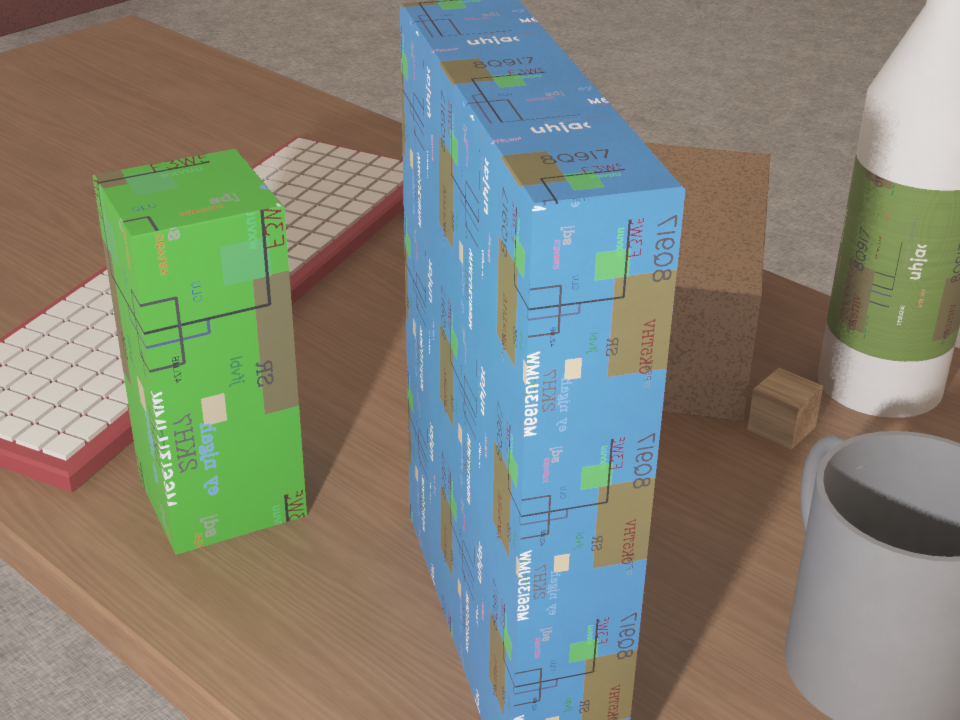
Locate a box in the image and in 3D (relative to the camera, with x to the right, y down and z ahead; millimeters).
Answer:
[206,343], at (-130, -8, 656)

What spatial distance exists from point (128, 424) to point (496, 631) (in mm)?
311

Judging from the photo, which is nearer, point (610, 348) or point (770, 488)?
point (610, 348)

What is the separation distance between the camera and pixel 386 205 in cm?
101.6

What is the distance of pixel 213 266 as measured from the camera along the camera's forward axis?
0.637m

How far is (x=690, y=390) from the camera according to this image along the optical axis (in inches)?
32.00

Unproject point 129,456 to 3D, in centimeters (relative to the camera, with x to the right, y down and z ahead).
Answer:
(-19.9, 5.5, 78.2)

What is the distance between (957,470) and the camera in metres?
0.630

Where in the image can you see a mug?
(873, 592)

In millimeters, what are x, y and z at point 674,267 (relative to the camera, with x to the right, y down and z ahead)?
(64, -31, 457)

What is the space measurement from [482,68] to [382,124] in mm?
660

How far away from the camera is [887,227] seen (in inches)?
30.03

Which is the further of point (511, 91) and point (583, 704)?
point (583, 704)

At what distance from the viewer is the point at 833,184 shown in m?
2.831

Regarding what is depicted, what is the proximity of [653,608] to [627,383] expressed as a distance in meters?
0.239

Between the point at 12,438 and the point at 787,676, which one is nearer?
the point at 787,676

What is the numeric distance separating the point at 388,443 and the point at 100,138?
1.613 ft

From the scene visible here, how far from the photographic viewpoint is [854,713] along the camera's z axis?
2.022 feet

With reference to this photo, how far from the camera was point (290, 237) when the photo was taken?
967 mm
